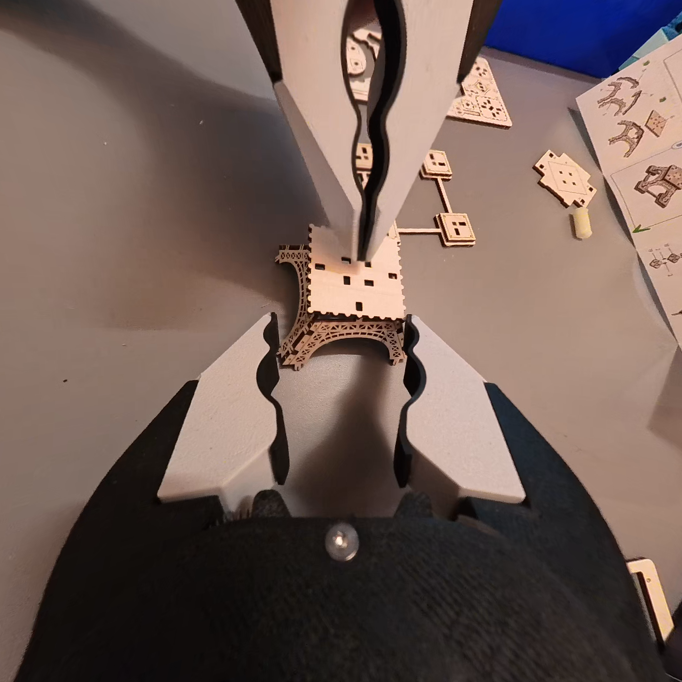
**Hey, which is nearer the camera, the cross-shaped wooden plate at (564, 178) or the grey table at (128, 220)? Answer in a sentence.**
The grey table is the nearer one.

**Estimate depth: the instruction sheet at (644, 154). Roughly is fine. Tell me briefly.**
About 0.26 meters.

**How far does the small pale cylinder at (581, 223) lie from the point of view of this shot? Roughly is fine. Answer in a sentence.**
The small pale cylinder at (581, 223) sits about 0.23 meters away.

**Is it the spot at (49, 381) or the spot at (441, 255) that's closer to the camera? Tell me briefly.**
The spot at (49, 381).

